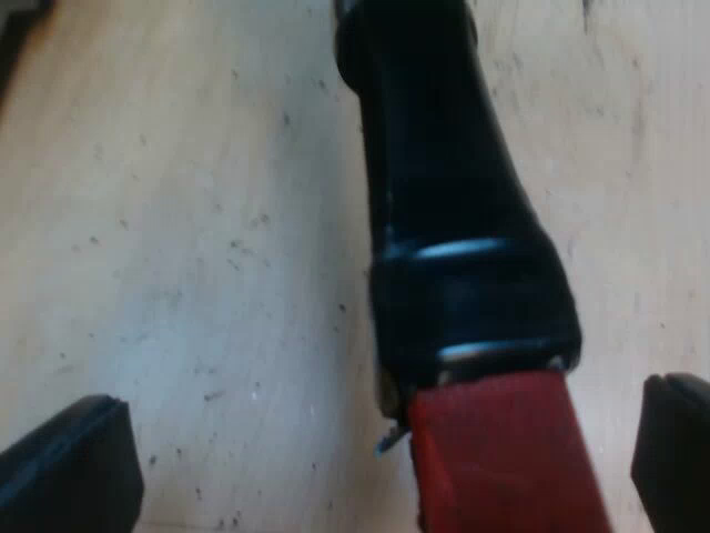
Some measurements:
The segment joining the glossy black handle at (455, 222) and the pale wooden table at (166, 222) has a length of 6 inches.
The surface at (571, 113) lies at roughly 10 inches from the camera.
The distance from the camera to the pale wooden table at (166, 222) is 10 inches.
